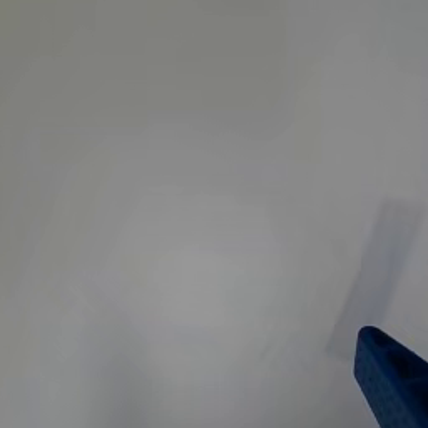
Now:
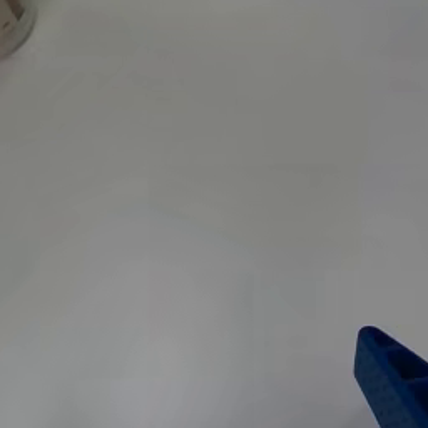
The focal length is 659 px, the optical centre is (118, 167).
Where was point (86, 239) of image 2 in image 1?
[80, 172]
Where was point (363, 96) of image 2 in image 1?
out of view
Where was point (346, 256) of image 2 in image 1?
[314, 81]
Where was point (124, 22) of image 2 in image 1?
out of view
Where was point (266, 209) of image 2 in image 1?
[226, 73]
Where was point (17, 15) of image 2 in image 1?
out of view
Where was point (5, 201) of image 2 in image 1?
out of view
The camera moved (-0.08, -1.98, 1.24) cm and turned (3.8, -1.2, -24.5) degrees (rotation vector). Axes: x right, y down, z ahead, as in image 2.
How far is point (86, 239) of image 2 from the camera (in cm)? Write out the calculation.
In image 1: (80, 172)
Lens distortion: small
Corrected for the turn = (80, 172) rotated by (-3.8, 1.2, 24.5) degrees = (86, 201)
Parallax in y = 201 - 239 = -38 px
Pixels from centre = 201 - 167 = 34 px
Depth = (focal length · move down - pixels from centre · move ahead) / parallax = (659 · (-1.98) - 34 · 1.24) / (-38) = (-1304.82 - 42.16) / (-38) = -1346.98 / (-38) = 35.4 cm
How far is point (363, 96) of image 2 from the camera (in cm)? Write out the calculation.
In image 1: out of view, so can't triangulate
Depth ≈ 37.3 cm
